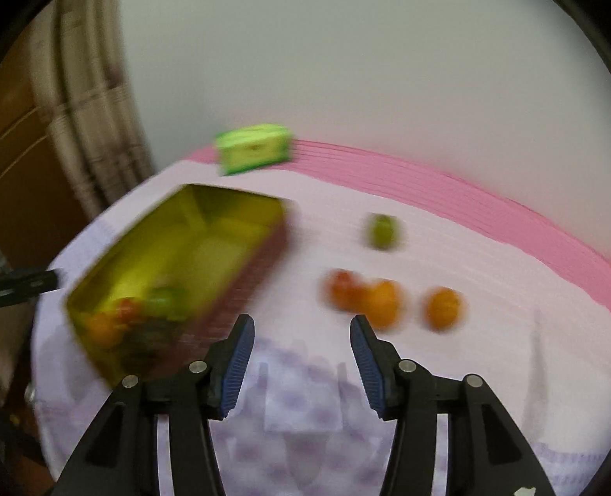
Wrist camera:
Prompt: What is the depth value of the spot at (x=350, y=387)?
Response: 14.9 centimeters.

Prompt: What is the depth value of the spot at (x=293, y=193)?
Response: 33.4 centimeters.

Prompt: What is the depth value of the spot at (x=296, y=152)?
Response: 45.2 centimeters.

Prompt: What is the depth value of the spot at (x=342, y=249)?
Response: 25.1 centimeters.

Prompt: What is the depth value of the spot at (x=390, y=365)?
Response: 7.5 centimeters.

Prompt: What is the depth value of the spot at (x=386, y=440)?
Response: 11.7 centimeters.

